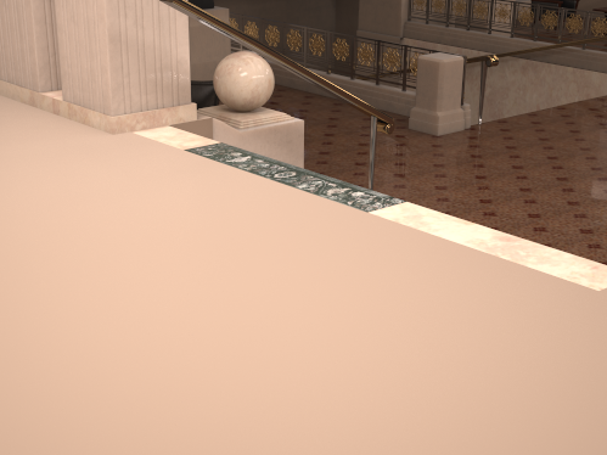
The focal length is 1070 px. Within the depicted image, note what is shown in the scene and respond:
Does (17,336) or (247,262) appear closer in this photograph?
(17,336)

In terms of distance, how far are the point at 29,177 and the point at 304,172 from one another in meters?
1.73

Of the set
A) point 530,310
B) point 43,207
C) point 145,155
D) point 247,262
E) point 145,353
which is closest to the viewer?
point 145,353

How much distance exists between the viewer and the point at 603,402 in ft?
13.1

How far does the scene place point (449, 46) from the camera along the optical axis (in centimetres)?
1772

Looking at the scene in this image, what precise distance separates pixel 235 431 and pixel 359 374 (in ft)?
2.16

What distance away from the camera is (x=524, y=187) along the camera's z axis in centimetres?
1014

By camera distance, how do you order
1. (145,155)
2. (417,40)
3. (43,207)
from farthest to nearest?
(417,40), (145,155), (43,207)

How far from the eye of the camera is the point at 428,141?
11754 mm

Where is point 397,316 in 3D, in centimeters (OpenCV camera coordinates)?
(42, 40, 476)

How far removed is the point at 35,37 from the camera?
8.45 metres

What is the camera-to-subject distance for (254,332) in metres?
4.58

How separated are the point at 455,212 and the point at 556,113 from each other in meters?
4.27

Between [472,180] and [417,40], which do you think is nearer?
[472,180]

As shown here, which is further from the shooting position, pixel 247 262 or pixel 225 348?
pixel 247 262

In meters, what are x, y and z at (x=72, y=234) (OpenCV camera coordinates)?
(-1.24, 0.04, 5.78)

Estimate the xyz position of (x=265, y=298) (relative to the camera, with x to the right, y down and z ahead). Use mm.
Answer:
(-174, 329, 4943)

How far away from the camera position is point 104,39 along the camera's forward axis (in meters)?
7.69

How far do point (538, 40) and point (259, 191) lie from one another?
12.8 m

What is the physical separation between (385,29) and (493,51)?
7.61ft

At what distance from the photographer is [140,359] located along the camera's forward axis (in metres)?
4.32

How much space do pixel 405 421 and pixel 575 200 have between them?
251 inches

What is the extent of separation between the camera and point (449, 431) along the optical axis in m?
3.78
